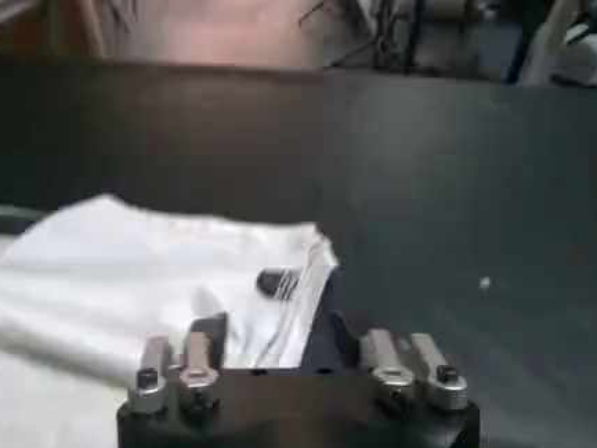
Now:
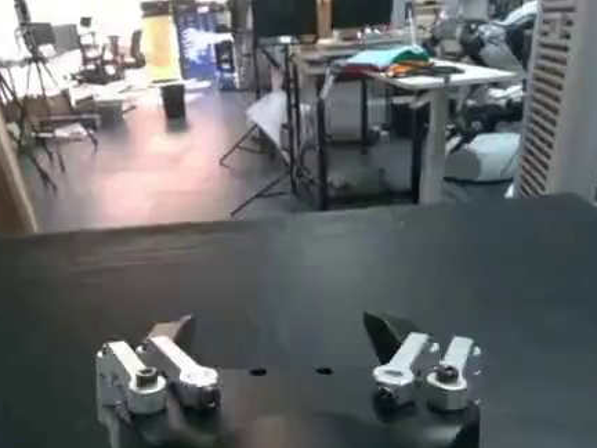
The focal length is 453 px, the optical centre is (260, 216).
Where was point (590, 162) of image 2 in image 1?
out of view
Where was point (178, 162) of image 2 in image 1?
[255, 17]
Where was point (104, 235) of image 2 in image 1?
[174, 70]
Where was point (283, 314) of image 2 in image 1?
[354, 180]
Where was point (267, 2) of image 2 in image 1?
out of view
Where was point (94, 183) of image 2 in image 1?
[167, 29]
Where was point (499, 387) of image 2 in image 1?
[586, 298]
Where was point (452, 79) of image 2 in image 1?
out of view
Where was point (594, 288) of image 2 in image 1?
out of view
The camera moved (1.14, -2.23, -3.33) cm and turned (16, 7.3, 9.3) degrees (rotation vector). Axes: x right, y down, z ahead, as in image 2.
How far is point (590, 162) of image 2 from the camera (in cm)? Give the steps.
Match in image 1: out of view, so can't triangulate
Depth ≈ 108.0 cm
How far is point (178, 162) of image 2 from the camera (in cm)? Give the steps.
Match in image 1: (255, 17)
Lens distortion: small
Without the rotation = (255, 17) rotated by (-16, -7.3, -9.3) degrees = (179, 160)
Disparity in y = 160 − 162 = -2 px, too small to triangulate
Depth ≈ 387.0 cm
